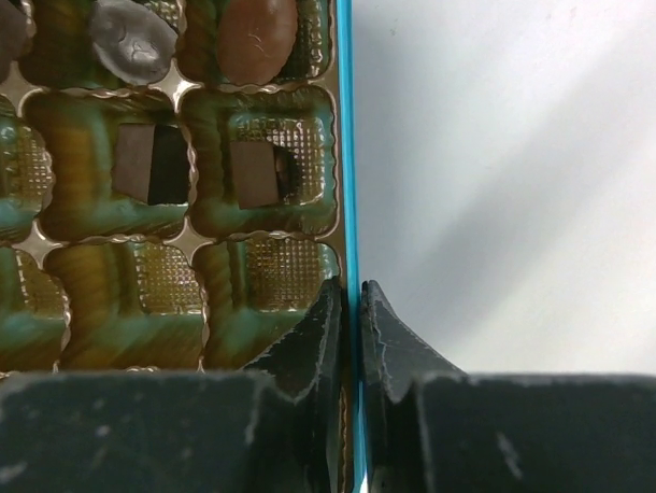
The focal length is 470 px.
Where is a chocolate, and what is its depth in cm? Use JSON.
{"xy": [272, 16], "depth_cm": 15.2}
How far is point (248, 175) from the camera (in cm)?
17.3
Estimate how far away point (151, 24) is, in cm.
15.7
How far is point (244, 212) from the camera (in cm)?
17.8
